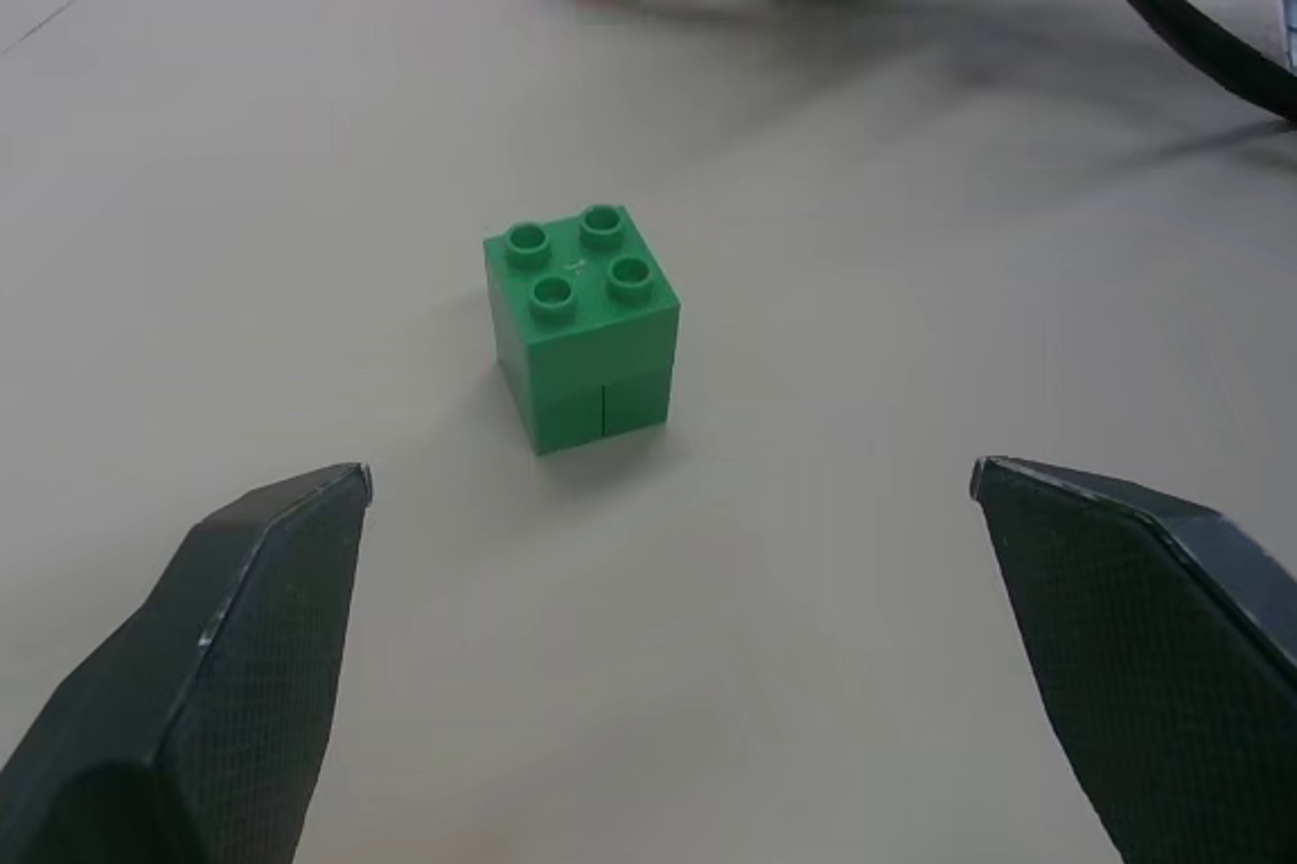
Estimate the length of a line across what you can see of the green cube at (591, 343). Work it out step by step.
Actual span ~ 4.5 cm
Edge pixels: (558, 222), (616, 433)
Apparent span = sqrt((616 - 558)**2 + (433 - 222)**2) = 219 px
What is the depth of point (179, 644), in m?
0.06
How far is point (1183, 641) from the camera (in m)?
0.07
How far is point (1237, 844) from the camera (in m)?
0.06
